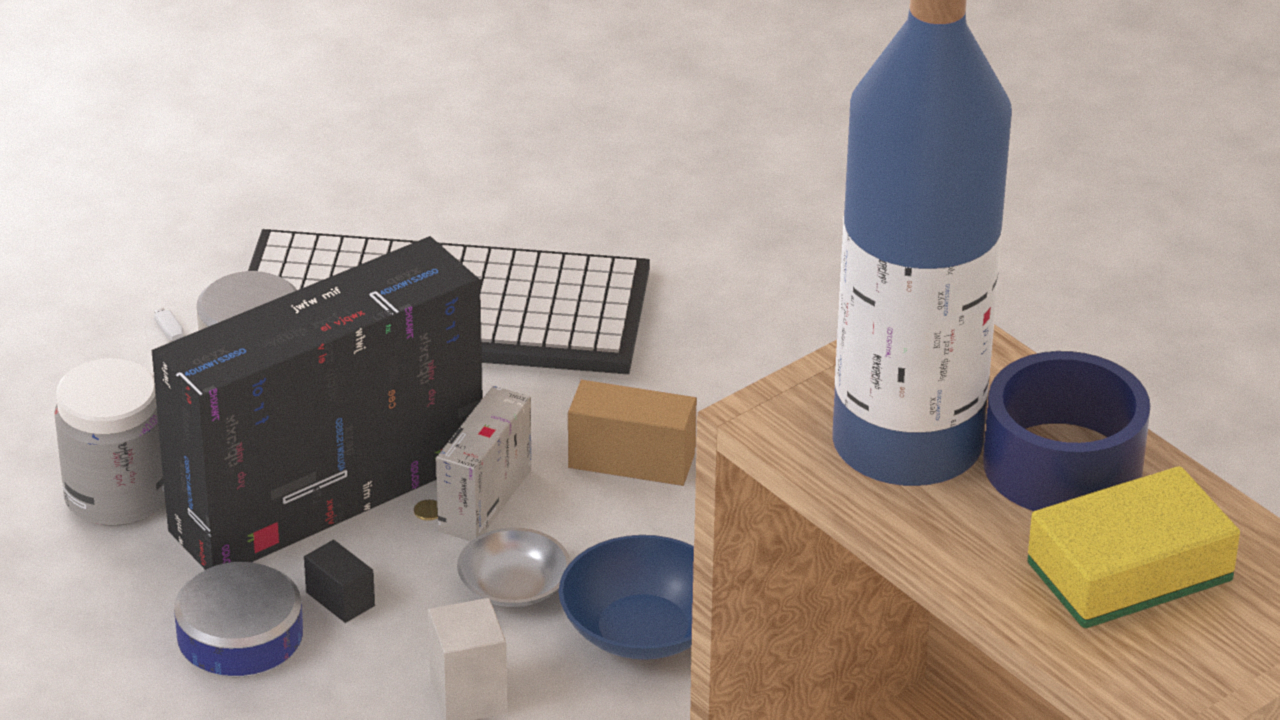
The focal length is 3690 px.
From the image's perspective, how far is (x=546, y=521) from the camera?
2593 mm

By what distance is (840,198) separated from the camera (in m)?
2.90

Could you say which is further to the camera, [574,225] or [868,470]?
[574,225]

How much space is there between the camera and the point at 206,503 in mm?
2500

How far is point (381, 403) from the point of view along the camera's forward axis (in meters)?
2.55

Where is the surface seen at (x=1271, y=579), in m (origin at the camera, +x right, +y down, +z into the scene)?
(0.351, 0.122, 2.054)

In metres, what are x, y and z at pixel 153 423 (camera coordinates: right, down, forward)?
(-0.336, 0.044, 2.549)

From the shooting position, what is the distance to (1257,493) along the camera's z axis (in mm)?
2625

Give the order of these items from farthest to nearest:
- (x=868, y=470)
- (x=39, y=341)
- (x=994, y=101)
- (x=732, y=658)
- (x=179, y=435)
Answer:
1. (x=39, y=341)
2. (x=179, y=435)
3. (x=732, y=658)
4. (x=868, y=470)
5. (x=994, y=101)

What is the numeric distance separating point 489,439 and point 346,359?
0.12 m

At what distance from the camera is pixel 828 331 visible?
9.082 ft

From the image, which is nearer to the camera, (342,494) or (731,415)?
(731,415)

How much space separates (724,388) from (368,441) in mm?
294

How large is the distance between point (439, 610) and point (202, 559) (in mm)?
212

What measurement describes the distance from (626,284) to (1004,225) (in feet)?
1.02

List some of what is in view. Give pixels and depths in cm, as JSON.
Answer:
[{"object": "block", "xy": [339, 581], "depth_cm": 248.9}]

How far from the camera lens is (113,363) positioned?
2.57 metres

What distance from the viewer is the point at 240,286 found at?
2.62 m
